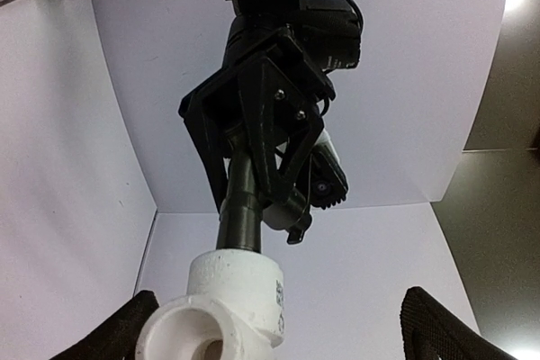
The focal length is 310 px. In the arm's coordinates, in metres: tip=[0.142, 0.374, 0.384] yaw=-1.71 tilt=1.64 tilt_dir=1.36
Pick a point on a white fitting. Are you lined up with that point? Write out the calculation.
White fitting: at (227, 323)
Spot straight below the gripper: (265, 307)
Gap right in the picture ≈ 0.010 m, after correcting for the viewing angle (in raw pixels, the point is left of the landing spot)
Gap up in the picture ≈ -0.010 m
Picture right, in the arm's axes = (cos(yaw), sin(yaw)) = (cos(-1.71), sin(-1.71)) = (-0.139, -0.990)
Picture up, in the arm's axes = (-sin(yaw), cos(yaw)) = (0.990, -0.139)
Move = gap right × picture right + gap up × picture up = 0.010 × (-0.139, -0.990) + (-0.010) × (0.990, -0.139) = (-0.011, -0.009) m
Target = tip + move = (0.142, 0.374) + (-0.011, -0.009) = (0.131, 0.365) m
Distance to move = √((-0.011)² + (-0.009)²) = 0.014 m
Lined up (within 0.02 m)? 0.014 < 0.02, so yes
